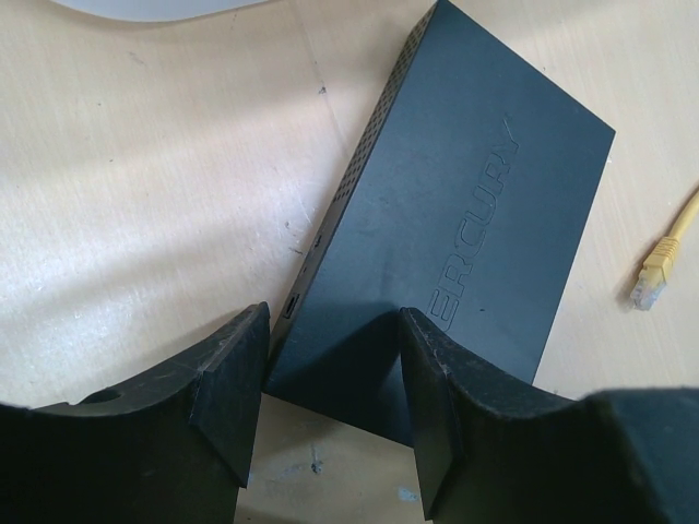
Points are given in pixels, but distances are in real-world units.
The point at [264, 68] and the point at [579, 454] are 161 millimetres apart.
The point at [343, 486] and the point at [139, 212] are 126 millimetres apart.
The point at [182, 95] and the point at [62, 392] are 106 millimetres apart.
